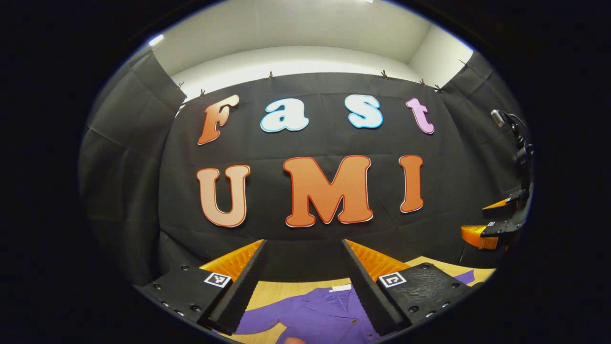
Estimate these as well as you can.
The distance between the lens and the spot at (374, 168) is 631 mm.
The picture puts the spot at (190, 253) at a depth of 617 mm.
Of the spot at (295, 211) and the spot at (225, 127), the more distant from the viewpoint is the spot at (225, 127).
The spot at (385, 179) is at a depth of 618 mm.
